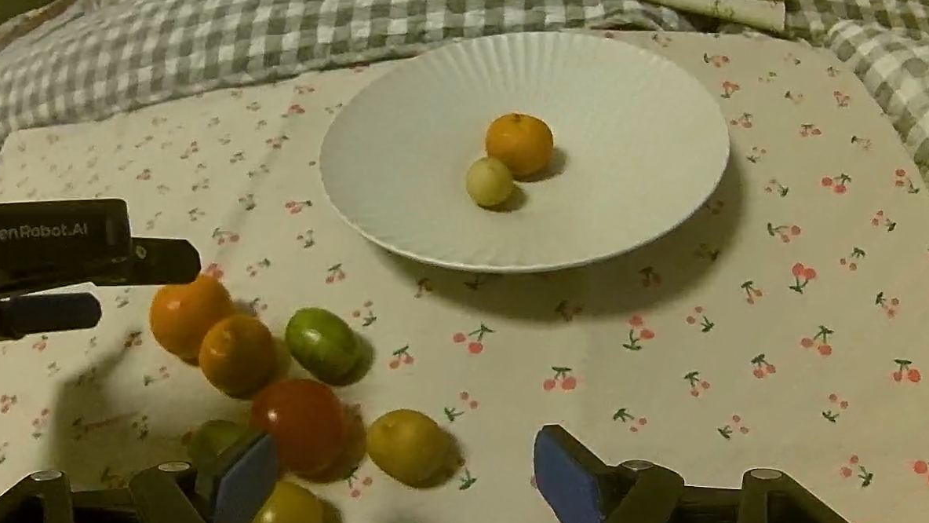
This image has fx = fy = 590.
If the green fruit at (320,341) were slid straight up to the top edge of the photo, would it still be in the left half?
Yes.

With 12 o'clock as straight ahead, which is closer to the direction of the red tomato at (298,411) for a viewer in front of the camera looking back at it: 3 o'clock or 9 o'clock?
3 o'clock.

